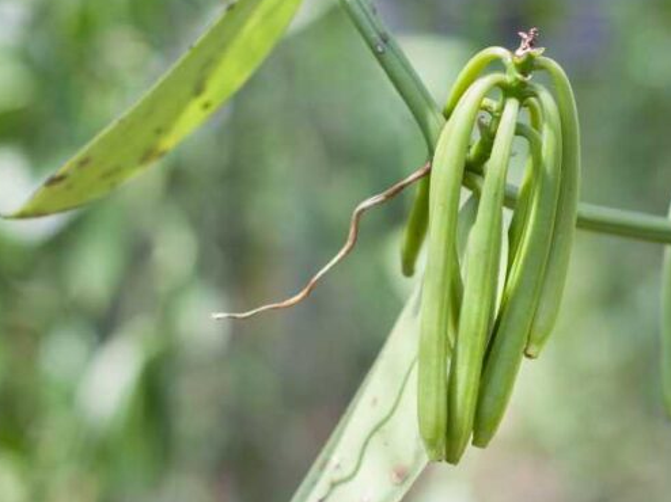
[request] Estimate how far from the lens the spot at pixel (539, 225) is.
a) 0.716m
b) 0.352m
[reply] a
[request] Give me the range from the camera to the spot at pixel (340, 478).
a) 1.670m
b) 0.761m
[reply] b
[request] Distance of the hanging pod bunch at (489, 250) from the lens?
a) 0.338m
b) 0.707m
[reply] b
